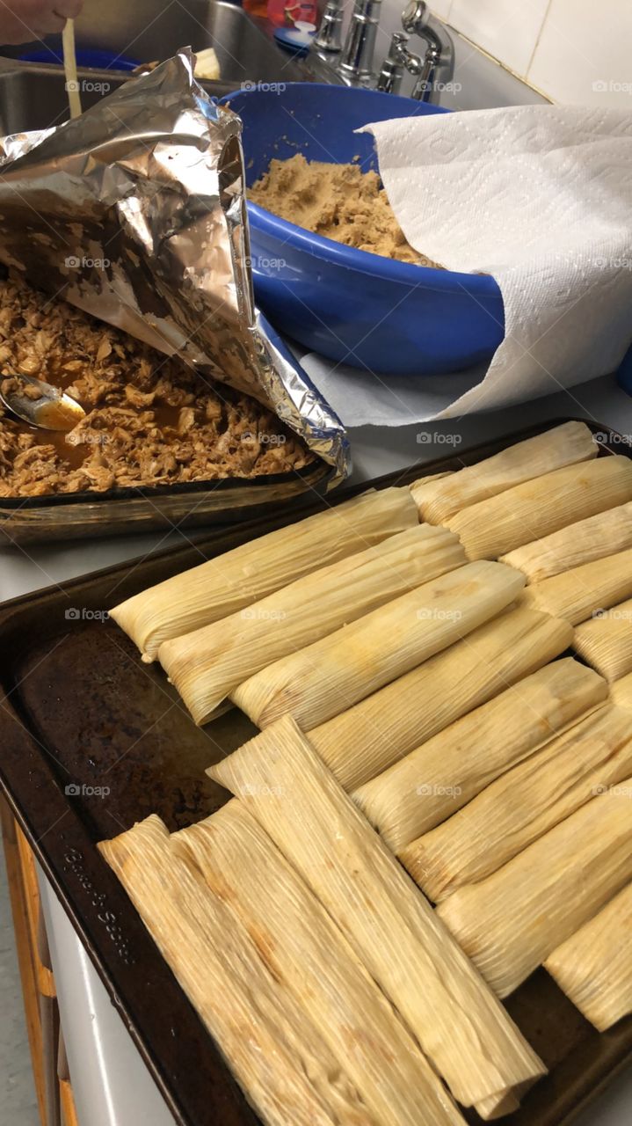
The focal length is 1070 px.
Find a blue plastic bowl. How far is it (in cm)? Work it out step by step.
Location: (347, 276)
Endpoints: (257, 89), (429, 373)
Span in the image = √((429 - 257)² + (373 - 89)²) = 332 px
True span ≈ 26.0 cm
Depth = focal length × true span / span in the image = 1070 × 26.0 / 332 = 83.8 cm
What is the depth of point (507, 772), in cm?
67.5
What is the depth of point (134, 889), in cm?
59.1
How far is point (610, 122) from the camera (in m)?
0.847
